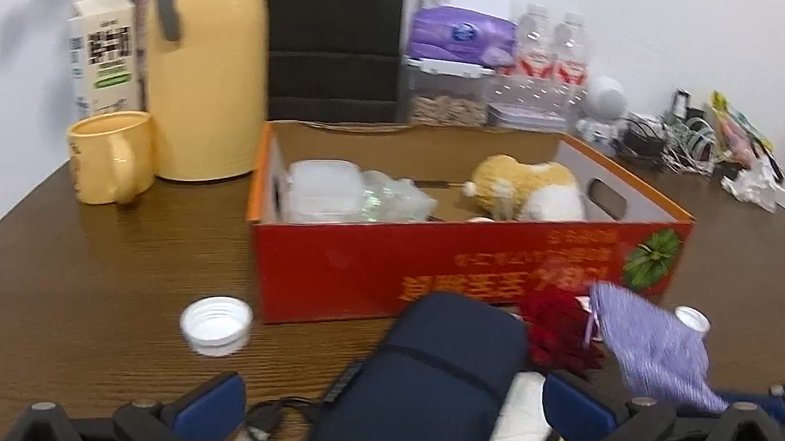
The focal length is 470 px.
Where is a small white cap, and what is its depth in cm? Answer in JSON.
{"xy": [215, 325], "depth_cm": 25.5}
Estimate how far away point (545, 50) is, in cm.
66.5
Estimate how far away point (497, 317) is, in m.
0.257
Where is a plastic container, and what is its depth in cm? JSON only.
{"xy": [441, 91], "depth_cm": 58.9}
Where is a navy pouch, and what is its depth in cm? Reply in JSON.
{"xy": [406, 432], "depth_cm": 18.1}
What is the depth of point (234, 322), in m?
0.259
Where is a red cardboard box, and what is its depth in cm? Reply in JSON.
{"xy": [320, 272], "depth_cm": 27.0}
